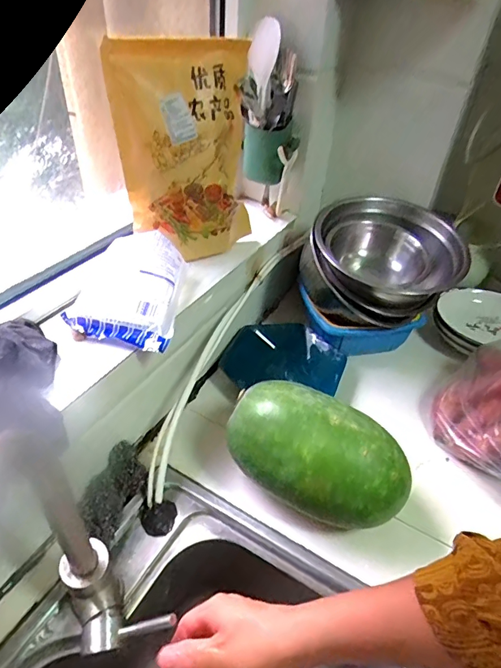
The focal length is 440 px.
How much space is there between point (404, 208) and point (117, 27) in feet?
2.52

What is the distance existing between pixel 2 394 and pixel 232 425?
25.8 centimetres

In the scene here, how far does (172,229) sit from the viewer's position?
645 mm

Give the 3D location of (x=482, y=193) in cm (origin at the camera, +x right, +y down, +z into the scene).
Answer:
(49.8, -30.2, 95.0)

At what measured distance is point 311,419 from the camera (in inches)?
20.46

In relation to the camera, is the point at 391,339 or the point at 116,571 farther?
the point at 391,339

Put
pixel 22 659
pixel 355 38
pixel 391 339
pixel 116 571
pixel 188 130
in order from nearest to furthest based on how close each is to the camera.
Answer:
pixel 22 659 → pixel 116 571 → pixel 188 130 → pixel 355 38 → pixel 391 339

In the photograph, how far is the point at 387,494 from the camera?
50.7cm

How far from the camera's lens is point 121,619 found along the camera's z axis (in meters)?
0.43

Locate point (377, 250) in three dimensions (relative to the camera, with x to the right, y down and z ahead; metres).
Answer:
(0.225, -0.149, 0.783)

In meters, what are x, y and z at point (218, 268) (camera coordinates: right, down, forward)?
(-0.049, -0.100, 0.678)

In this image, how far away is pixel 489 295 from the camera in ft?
2.98

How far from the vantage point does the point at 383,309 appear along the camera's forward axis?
72.6 cm

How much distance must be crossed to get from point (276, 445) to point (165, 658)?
8.93 inches

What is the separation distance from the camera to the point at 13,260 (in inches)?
44.70

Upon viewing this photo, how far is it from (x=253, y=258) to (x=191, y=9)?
399 mm

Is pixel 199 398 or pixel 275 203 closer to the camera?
pixel 199 398

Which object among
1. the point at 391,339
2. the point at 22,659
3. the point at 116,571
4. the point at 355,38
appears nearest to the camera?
the point at 22,659

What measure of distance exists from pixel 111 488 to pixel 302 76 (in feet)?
2.12

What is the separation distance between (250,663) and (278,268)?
64.7 cm

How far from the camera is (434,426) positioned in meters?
0.70

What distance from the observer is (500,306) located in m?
0.89

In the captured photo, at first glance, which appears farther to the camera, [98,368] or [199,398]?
[199,398]
